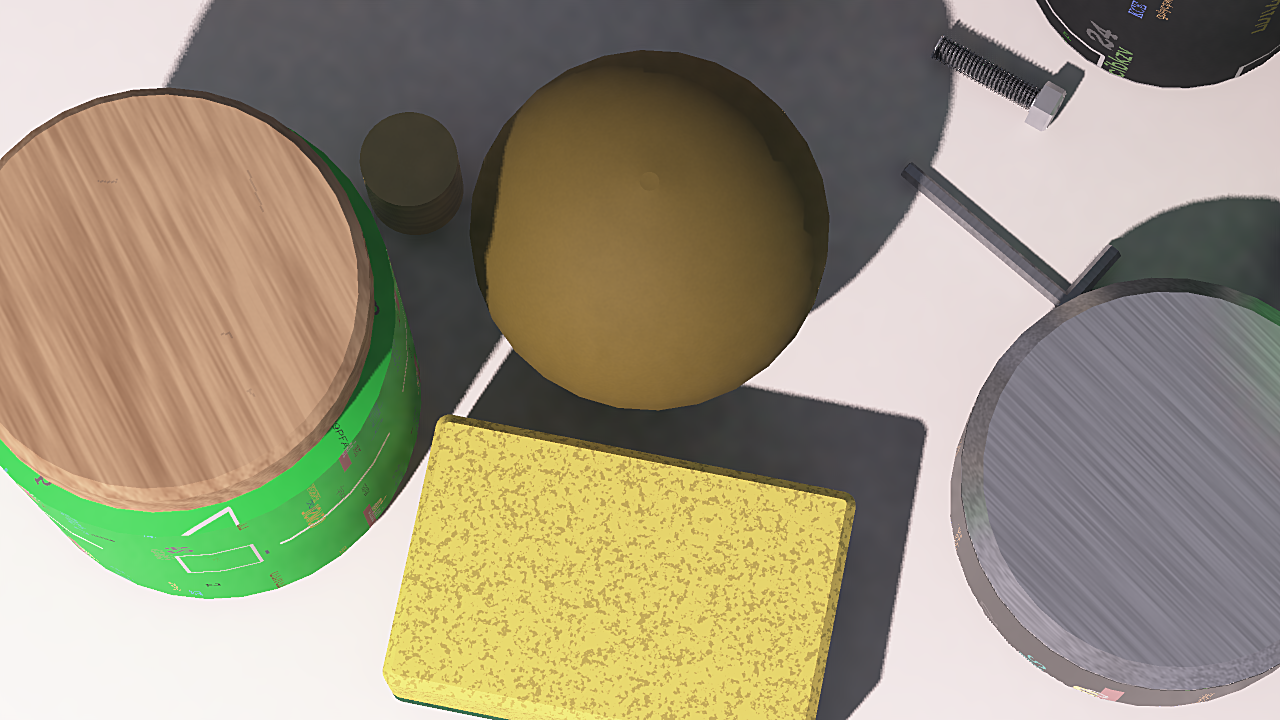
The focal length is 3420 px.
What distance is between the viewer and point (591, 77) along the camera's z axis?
680 mm

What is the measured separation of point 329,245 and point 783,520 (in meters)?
0.118

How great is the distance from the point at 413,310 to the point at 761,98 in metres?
0.096

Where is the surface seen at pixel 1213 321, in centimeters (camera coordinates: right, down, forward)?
(11.7, -0.8, 69.5)

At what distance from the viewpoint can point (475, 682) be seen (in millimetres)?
685

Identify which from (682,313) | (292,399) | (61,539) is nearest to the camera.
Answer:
(292,399)

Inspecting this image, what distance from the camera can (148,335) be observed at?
2.060 feet

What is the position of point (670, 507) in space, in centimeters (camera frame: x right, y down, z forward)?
(0.6, 3.0, 69.3)

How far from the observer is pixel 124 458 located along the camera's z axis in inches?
24.51

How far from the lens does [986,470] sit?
2.258ft

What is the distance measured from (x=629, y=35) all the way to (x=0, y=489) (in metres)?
0.167

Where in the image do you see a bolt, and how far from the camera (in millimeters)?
(1000, 82), 737 millimeters

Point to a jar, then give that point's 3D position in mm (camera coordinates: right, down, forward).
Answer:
[198,344], at (-81, -3, 627)

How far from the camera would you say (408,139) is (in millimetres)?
716

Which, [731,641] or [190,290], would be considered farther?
[731,641]

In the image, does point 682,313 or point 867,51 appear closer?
point 682,313

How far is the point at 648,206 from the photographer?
0.661m

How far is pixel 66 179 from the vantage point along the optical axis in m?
0.634

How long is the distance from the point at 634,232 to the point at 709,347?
0.029 m
